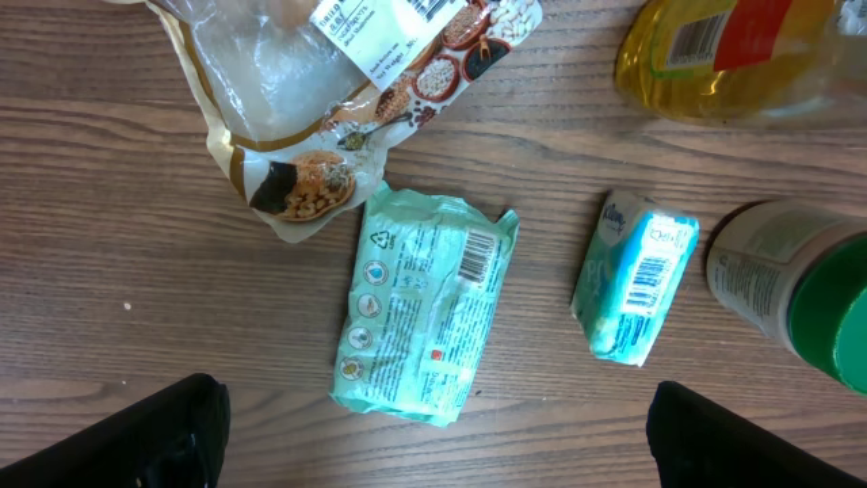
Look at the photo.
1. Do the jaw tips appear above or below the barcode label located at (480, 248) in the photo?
below
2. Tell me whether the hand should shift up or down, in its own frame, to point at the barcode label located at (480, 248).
down
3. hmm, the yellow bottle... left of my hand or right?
right
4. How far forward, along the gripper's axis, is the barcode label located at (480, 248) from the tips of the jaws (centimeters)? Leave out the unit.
12.4
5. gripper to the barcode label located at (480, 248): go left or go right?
right
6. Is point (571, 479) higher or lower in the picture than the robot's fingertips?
lower
